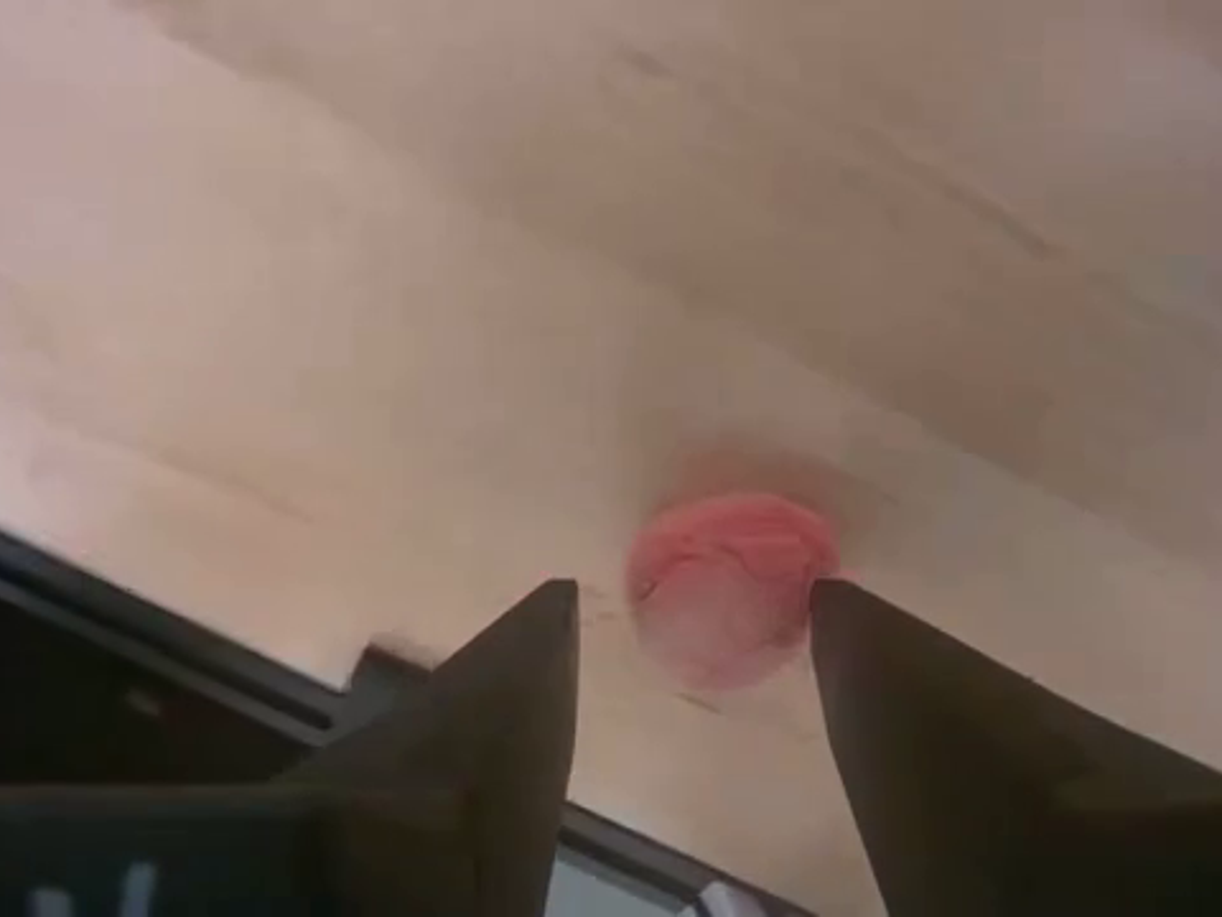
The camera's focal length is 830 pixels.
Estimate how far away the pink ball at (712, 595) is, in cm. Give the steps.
True size ≈ 3.0 cm
Edges: (634, 611), (834, 571)
Size in the image = √((834 − 634)² + (611 − 571)²) = 204 px
Distance from the camera = focal length × true size / size in the image = 830 × 3.0 / 204 = 12.2 cm
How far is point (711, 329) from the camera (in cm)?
11.1
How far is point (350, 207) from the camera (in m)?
0.111
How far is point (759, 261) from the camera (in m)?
0.104
